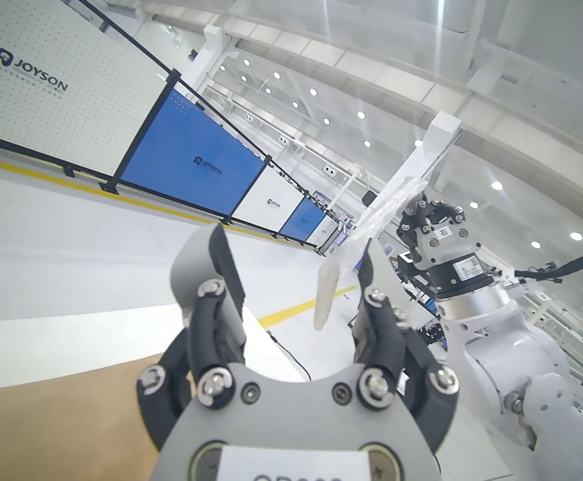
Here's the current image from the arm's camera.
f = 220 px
Measured from the camera, the closer of the spot at pixel (x=467, y=451) and the spot at pixel (x=154, y=69) is the spot at pixel (x=154, y=69).
The distance from the camera to the spot at pixel (x=72, y=258) comes out to 111 centimeters.
The scene depth at the spot at pixel (x=228, y=222) is 321 centimeters.
From the spot at pixel (x=467, y=451) to the spot at pixel (x=60, y=170) it is 468 centimeters.
Measured point to point, the spot at pixel (x=72, y=258) and the spot at pixel (x=228, y=222) are 214 centimeters apart.
Relative to the camera, the spot at pixel (x=498, y=347) sits at a depth of 20 centimeters.
The range from the camera to the spot at pixel (x=60, y=170) is 155 centimeters.
